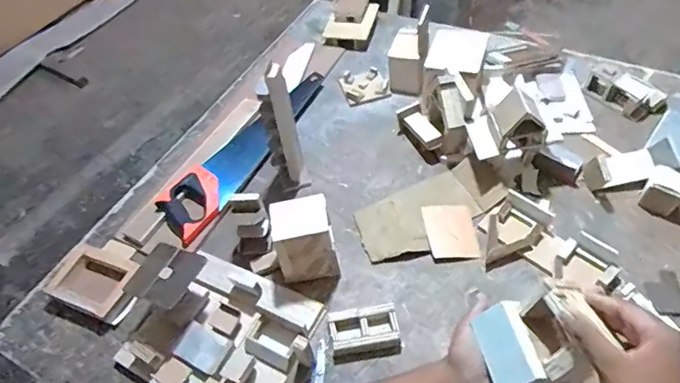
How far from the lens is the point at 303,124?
1.16 metres

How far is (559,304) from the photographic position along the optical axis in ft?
1.47

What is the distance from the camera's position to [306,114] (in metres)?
1.18

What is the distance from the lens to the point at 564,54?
1.15 metres

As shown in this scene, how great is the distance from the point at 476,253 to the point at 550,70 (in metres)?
0.56

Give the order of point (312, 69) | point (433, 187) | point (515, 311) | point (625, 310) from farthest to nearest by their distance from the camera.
point (312, 69) > point (433, 187) > point (515, 311) > point (625, 310)

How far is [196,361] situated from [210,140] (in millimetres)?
516

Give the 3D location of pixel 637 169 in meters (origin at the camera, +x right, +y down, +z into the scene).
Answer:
(0.578, -0.044, 0.930)

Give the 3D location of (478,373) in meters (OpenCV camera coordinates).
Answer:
(0.139, 0.182, 0.480)

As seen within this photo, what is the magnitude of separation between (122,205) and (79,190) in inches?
58.14

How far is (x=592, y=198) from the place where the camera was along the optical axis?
94.9cm

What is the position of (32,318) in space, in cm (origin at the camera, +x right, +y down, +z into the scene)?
(-56.4, 23.3, 87.7)

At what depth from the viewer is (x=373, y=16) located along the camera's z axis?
1367mm

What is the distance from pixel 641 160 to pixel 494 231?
32.9cm

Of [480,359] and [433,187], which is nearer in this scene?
[480,359]

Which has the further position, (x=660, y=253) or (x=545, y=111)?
(x=545, y=111)

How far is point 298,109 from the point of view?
1.18 m

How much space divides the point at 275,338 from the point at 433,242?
0.33 meters

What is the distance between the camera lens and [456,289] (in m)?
0.84

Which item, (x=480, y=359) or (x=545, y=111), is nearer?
(x=480, y=359)

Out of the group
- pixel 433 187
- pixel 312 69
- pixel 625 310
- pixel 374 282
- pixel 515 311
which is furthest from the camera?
pixel 312 69

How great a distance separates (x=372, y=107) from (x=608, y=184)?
1.764ft

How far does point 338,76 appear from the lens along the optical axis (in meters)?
1.23
